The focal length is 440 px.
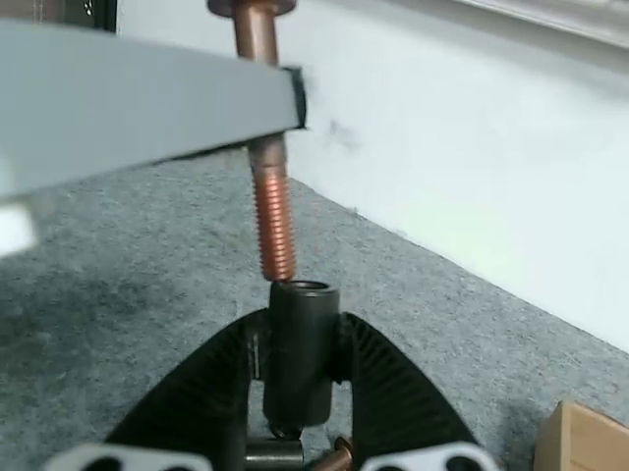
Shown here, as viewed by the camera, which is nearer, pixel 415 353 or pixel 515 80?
pixel 415 353

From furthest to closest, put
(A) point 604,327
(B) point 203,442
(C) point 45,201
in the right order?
(A) point 604,327, (C) point 45,201, (B) point 203,442

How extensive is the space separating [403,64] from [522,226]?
0.662 ft

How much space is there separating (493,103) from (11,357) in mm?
420

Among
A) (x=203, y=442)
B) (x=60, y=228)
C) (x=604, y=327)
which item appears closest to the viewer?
(x=203, y=442)

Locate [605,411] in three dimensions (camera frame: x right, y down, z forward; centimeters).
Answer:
(21.2, 13.3, 33.6)

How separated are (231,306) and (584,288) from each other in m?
0.330

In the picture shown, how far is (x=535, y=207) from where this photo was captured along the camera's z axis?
42.5cm

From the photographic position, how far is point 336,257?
428mm

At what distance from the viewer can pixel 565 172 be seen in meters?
0.403

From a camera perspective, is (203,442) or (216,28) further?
(216,28)

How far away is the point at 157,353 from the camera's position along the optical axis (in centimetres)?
27.3

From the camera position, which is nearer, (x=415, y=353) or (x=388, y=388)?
(x=388, y=388)

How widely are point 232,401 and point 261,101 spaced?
0.203ft

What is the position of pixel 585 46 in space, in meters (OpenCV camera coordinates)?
(0.213, -0.156, 0.366)

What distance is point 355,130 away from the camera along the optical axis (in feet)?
1.654

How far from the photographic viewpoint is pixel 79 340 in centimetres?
26.6

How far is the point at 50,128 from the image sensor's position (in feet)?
0.177

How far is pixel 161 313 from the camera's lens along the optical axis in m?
0.304

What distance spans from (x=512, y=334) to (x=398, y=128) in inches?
9.27

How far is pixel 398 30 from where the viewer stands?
1.464 ft

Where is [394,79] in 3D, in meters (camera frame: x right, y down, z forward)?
(0.071, -0.163, 0.463)

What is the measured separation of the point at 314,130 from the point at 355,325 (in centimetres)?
44.5
